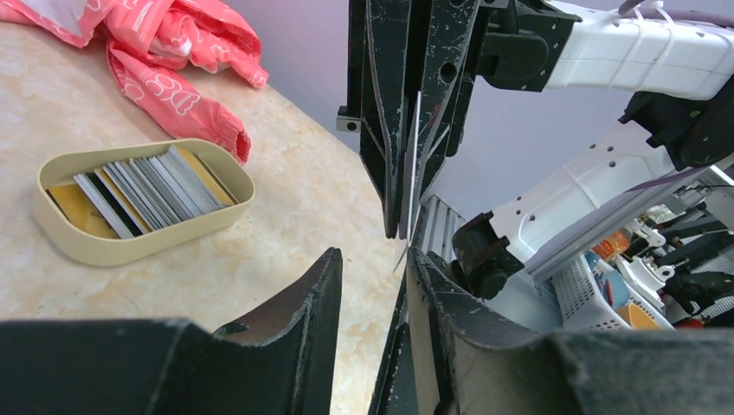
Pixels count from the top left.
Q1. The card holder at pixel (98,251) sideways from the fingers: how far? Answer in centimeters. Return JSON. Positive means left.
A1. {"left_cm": 21.3}

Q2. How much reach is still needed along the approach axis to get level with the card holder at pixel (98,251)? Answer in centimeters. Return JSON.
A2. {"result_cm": 7.7}

